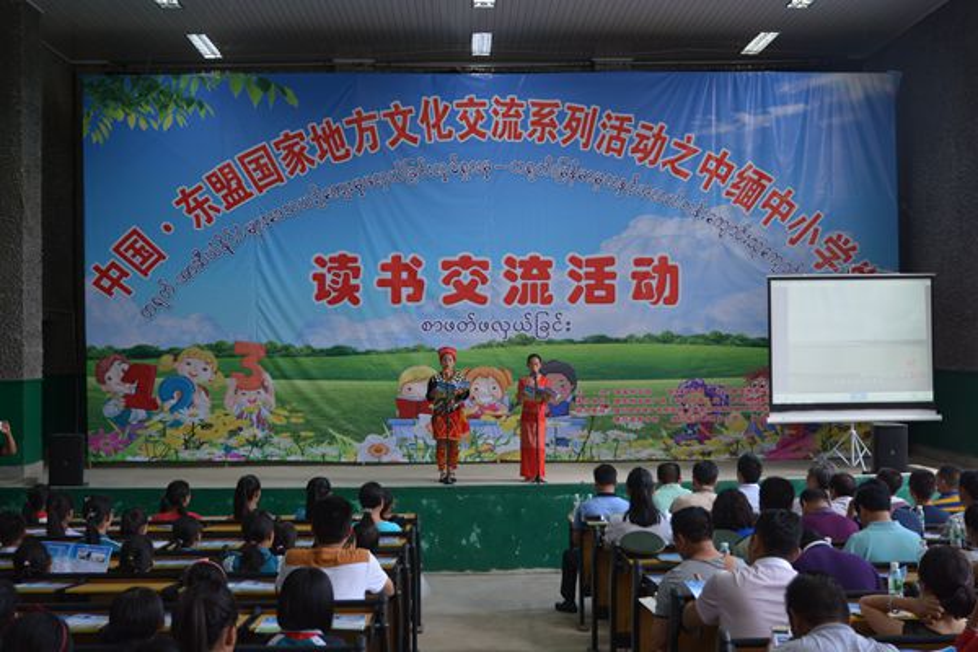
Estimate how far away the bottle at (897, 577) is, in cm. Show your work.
Edge pixels: (897, 562), (894, 596)
Actual size ≈ 14.4 cm
Size in the image = √((897 - 894)² + (596 - 562)²) = 34 px
Focal length ≈ 1060 px
Distance = focal length × actual size / size in the image = 1060 × 14.4 / 34 = 448.9 cm
